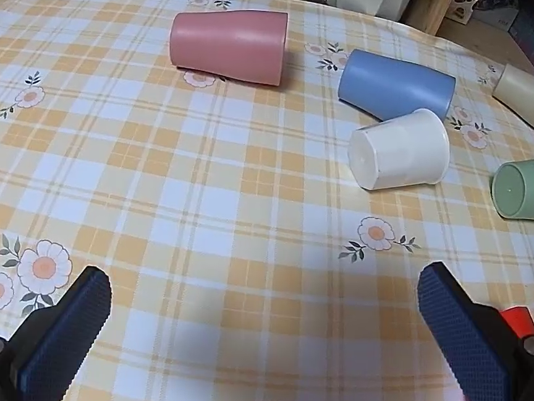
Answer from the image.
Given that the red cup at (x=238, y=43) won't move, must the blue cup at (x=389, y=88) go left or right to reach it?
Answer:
left
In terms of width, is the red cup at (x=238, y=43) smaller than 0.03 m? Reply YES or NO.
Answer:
NO
